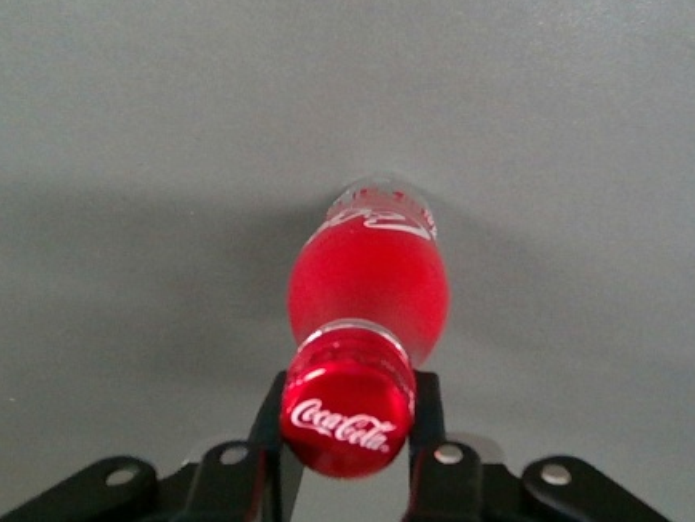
Width of the cap located at (349, 391) please. (Unit: mm) Tell me briefly.
Answer: Something like 26 millimeters.
the depth at the bottle located at (367, 295), in mm? Tell me briefly.
Answer: Maybe 160 millimeters.
How far is the cap located at (349, 391) from where the picture was taken, in mm? Tell me briefly.
Answer: I'd estimate 120 millimeters.
